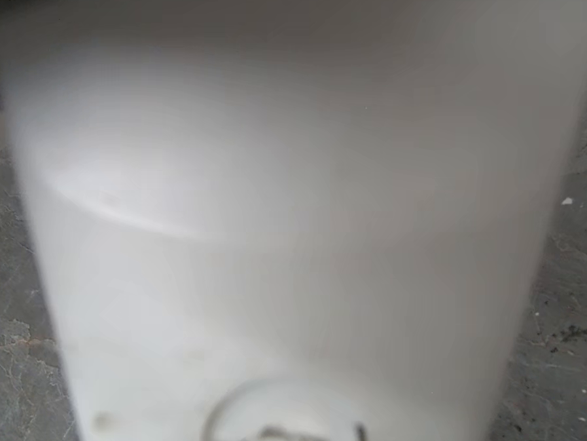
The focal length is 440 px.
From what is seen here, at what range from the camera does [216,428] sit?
4.5cm

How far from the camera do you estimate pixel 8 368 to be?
12.09 inches

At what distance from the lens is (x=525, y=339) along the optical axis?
0.234 metres

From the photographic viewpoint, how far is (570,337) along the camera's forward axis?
0.754 ft

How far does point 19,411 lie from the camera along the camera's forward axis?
284mm

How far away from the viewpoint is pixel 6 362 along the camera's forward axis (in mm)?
311

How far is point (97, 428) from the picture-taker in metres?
0.046
